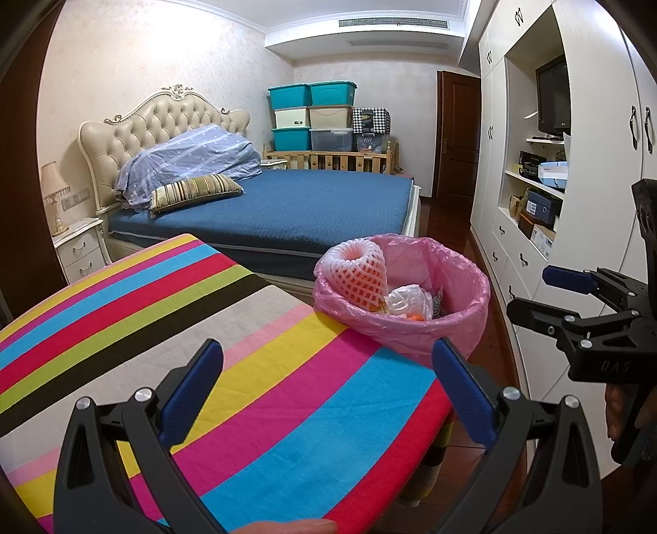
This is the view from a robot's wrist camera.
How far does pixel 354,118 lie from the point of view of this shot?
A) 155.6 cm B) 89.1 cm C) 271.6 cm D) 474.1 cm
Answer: C)
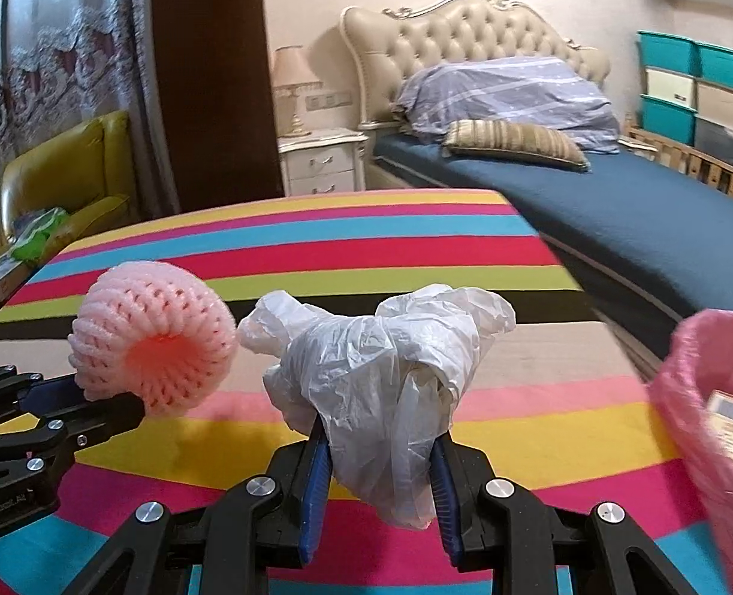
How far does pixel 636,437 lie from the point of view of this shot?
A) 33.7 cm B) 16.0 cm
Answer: B)
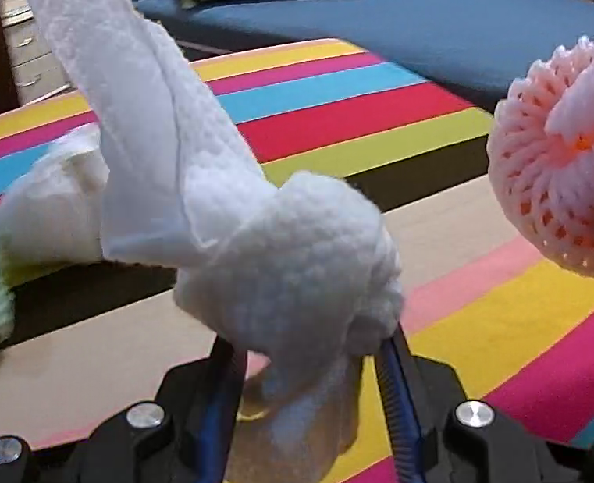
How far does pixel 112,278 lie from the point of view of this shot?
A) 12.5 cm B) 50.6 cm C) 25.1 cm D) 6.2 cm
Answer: C)
